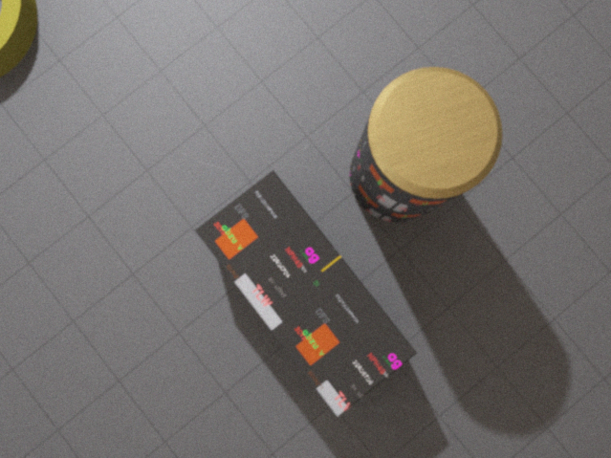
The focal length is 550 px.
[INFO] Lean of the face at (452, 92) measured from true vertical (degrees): 90 degrees
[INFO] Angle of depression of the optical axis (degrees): 85 degrees
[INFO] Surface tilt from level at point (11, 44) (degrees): 89 degrees
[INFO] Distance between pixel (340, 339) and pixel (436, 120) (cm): 13.6 cm
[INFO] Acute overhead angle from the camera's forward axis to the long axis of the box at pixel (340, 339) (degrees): 39 degrees
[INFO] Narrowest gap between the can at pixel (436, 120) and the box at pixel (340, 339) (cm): 3.6 cm
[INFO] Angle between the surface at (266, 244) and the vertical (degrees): 90 degrees
